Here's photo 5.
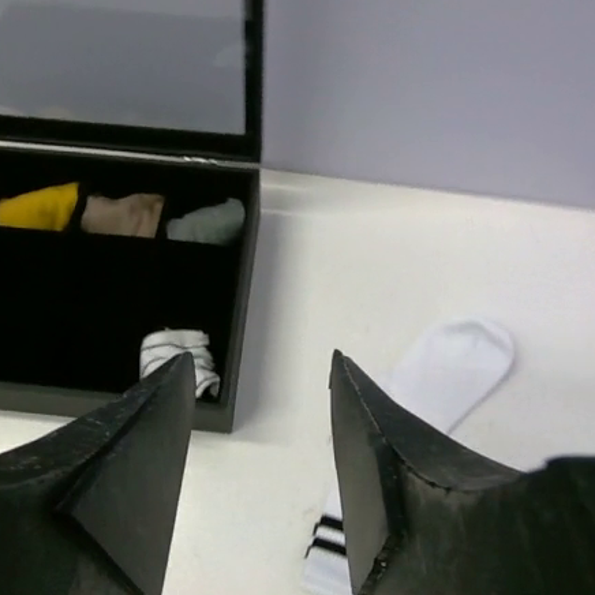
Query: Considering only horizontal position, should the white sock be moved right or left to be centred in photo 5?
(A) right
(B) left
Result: (A) right
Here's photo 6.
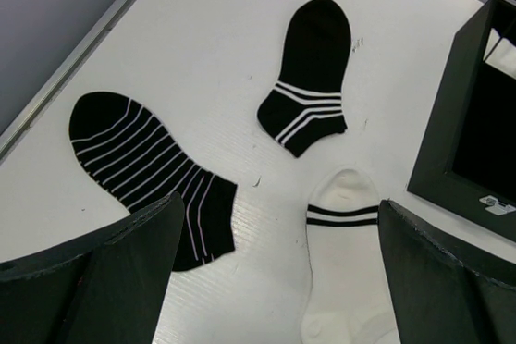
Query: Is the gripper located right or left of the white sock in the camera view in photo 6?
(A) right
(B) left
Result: (B) left
